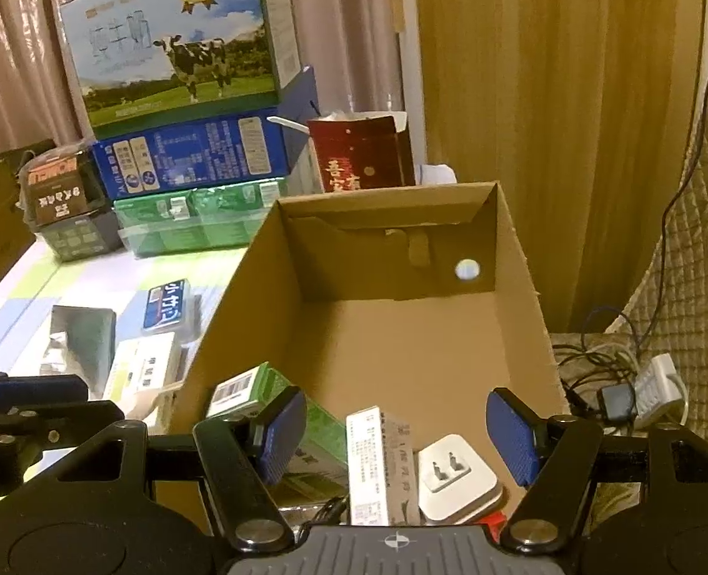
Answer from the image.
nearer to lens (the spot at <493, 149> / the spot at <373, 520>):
the spot at <373, 520>
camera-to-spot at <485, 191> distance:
40.6 cm
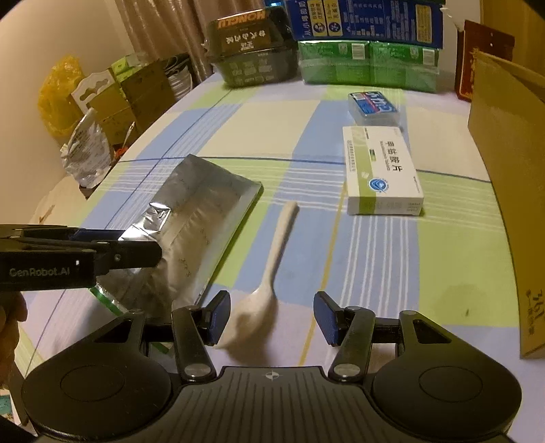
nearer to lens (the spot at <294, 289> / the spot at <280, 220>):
the spot at <294, 289>
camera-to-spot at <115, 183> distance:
36.8 cm
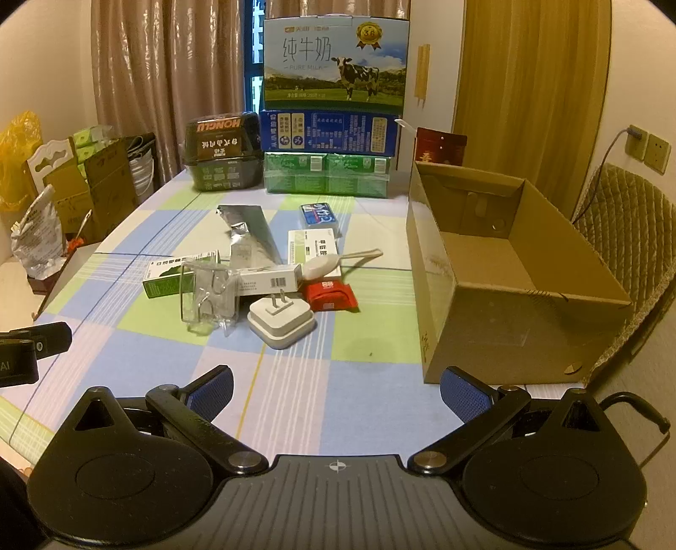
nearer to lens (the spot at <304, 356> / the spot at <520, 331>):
the spot at <520, 331>
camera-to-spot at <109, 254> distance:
48.6 cm
